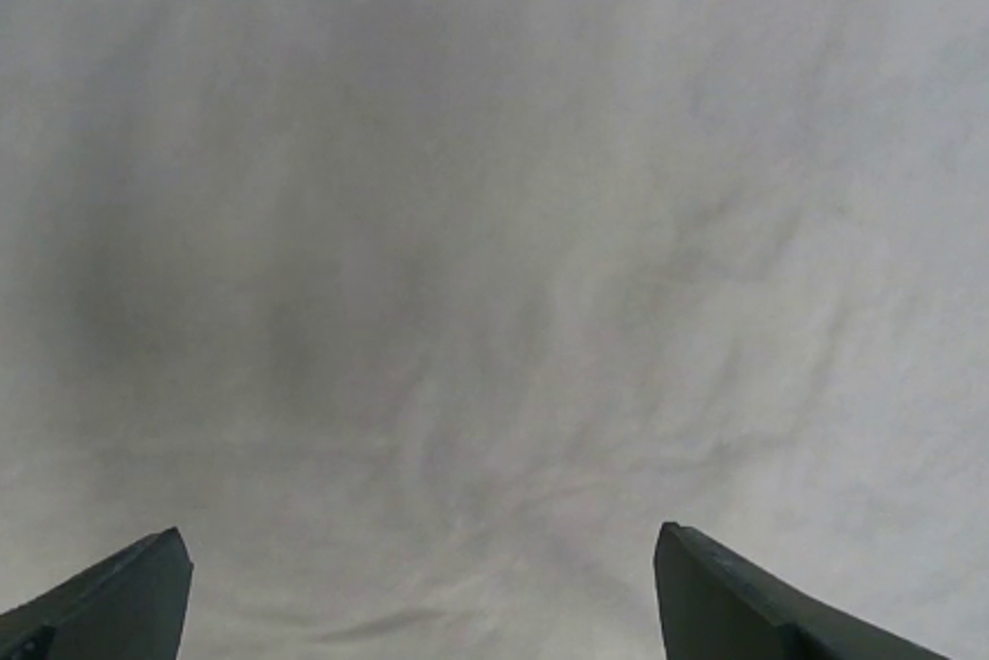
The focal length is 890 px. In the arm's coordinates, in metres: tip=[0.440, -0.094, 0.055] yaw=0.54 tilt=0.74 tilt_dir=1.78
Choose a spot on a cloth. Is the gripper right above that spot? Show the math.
Cloth: at (407, 247)
Where the gripper would land: (365, 494)
Error right in the picture ≈ 0.009 m
Error up in the picture ≈ 0.052 m
Picture right, in the arm's axes = (cos(yaw), sin(yaw)) = (cos(0.54), sin(0.54)) = (0.858, 0.514)
Picture up, in the arm's axes = (-sin(yaw), cos(yaw)) = (-0.514, 0.858)
Move = error right · picture right + error up · picture up = 0.009 · (0.858, 0.514) + 0.052 · (-0.514, 0.858) = (-0.019, 0.049) m
Goal = tip + move = (0.440, -0.094) + (-0.019, 0.049) = (0.421, -0.045) m
Length of the move = √((-0.019)² + 0.049²) = 0.053 m
Lined up (within 0.02 m)? 0.053 ≥ 0.02, so no
